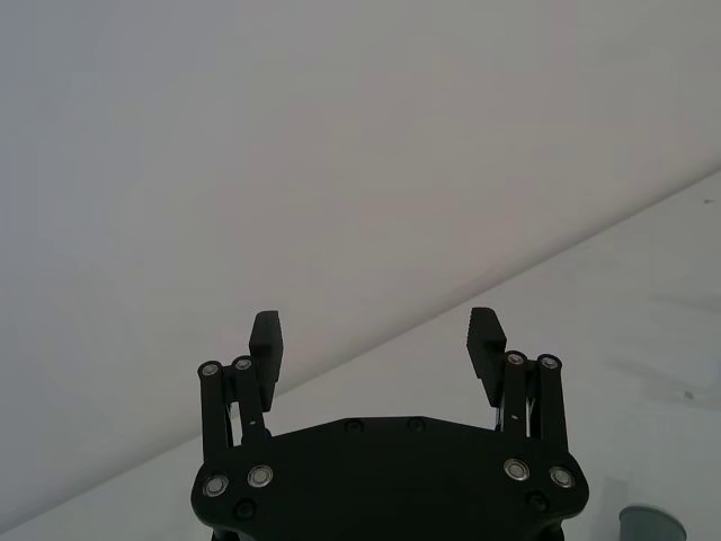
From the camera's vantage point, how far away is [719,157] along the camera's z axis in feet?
1.664

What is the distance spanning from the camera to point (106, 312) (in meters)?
0.229

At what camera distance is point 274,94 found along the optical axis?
23.0 centimetres

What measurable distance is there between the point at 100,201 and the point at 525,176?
30.9 centimetres

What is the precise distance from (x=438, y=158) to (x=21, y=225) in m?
0.247

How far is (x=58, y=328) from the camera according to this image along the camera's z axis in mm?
222

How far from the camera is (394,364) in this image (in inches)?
11.16

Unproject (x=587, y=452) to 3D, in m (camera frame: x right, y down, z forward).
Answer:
(0.112, 0.089, 0.216)

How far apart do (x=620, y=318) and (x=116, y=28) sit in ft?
1.077

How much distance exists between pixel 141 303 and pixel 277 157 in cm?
10.8

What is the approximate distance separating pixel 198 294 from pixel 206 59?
12.2cm

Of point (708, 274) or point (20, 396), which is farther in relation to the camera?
point (708, 274)

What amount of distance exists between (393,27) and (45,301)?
23.7 cm

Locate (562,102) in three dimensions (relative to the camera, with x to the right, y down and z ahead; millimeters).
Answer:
(164, -137, 354)

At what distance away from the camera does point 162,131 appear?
20.7 cm

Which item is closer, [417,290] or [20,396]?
[20,396]

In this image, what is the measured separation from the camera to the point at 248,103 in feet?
0.736

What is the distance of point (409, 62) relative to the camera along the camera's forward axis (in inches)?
10.68

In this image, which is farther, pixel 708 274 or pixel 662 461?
pixel 708 274

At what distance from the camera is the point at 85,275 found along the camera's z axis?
0.217m

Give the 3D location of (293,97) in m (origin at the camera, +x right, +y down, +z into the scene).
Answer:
(-0.035, -0.094, 0.237)
